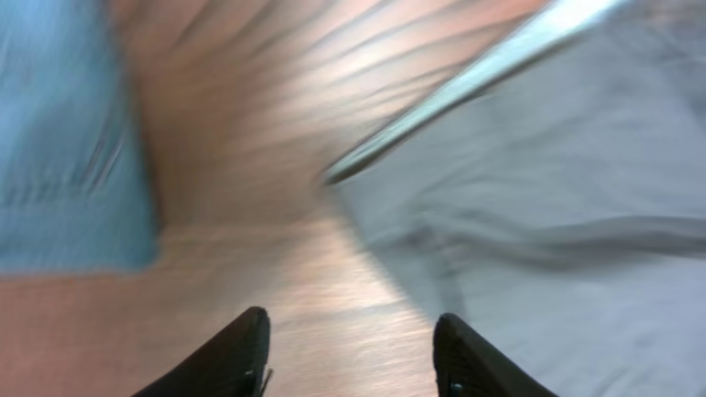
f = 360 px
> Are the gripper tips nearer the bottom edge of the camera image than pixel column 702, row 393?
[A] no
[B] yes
[A]
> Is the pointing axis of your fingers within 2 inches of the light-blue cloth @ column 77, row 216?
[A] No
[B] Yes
[A]
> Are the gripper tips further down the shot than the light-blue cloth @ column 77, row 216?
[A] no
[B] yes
[B]
